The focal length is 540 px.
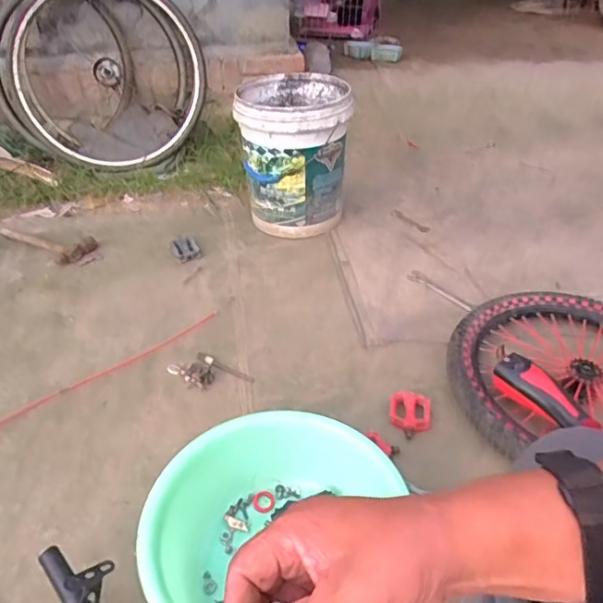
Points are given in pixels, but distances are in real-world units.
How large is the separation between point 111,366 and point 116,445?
0.212 meters

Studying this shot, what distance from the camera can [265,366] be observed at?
1113 millimetres

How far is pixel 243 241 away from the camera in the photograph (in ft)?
4.856

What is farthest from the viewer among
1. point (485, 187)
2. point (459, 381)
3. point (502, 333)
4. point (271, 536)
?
point (485, 187)

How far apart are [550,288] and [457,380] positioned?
48.2cm

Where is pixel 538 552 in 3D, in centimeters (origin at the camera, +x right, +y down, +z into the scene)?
(12.1, 12.9, 27.6)

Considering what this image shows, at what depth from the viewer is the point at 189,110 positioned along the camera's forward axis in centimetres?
199.2

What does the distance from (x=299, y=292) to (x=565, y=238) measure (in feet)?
2.456

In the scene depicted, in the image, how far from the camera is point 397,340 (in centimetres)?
118.5

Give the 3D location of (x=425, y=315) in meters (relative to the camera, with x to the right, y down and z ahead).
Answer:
(0.286, 0.033, 1.239)

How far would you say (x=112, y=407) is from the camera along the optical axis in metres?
1.027

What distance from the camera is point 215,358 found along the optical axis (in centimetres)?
112.8

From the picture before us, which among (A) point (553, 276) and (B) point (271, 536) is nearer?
(B) point (271, 536)

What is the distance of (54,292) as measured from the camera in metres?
1.311

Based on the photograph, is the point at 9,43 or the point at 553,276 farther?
the point at 9,43

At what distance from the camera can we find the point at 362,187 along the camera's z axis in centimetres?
191.7

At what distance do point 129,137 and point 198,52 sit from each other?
38.4cm

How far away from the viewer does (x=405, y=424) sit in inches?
38.82

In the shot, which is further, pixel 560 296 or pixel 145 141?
pixel 145 141

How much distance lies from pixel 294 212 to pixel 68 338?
2.219 ft

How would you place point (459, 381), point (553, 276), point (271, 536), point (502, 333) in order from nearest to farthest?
point (271, 536), point (459, 381), point (502, 333), point (553, 276)

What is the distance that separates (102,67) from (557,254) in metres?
1.489

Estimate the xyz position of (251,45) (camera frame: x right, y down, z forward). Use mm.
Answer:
(-190, -967, 2038)
